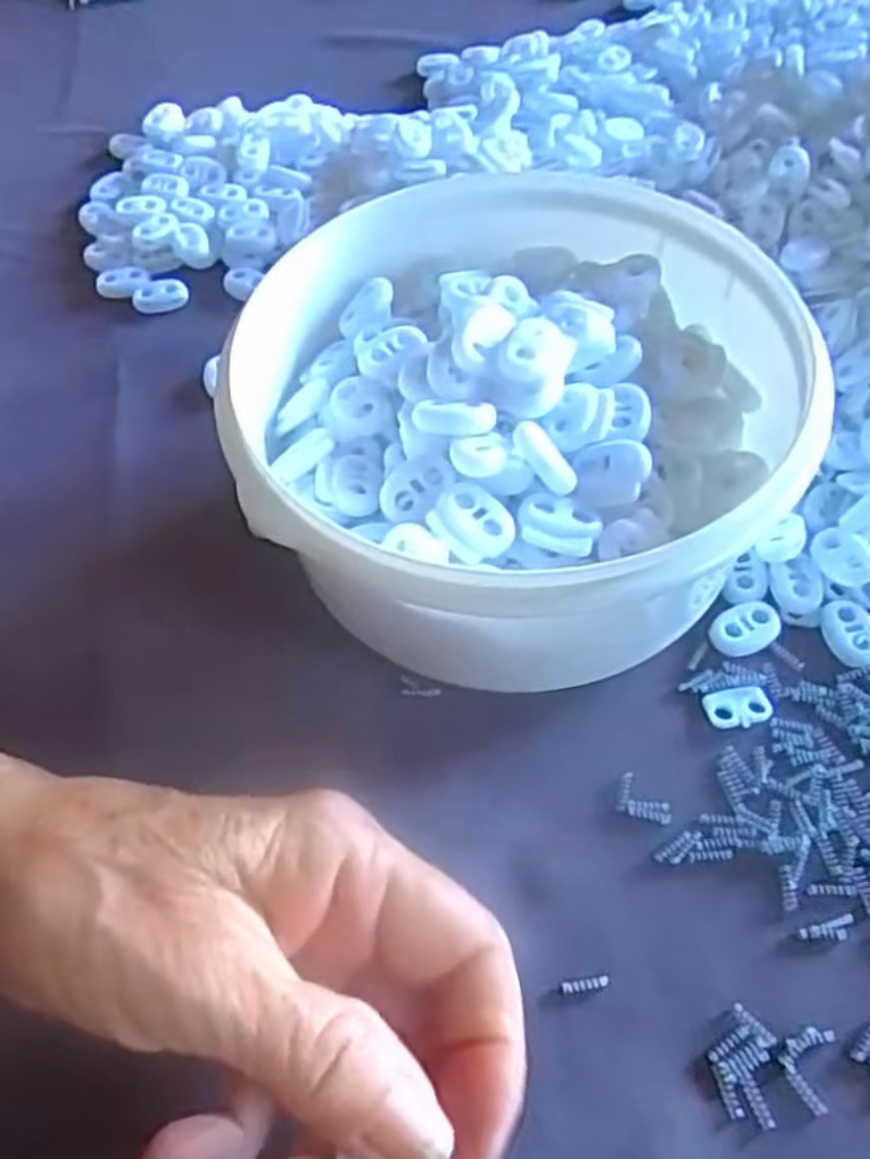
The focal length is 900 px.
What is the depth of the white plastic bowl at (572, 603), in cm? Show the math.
Endpoints: (214, 422), (833, 422)
Physical size ≈ 18.9 cm
Size in the image = 833 - 214 = 619 px
Depth = focal length · physical size / size in the image = 900 · 18.9 / 619 = 27.5 cm
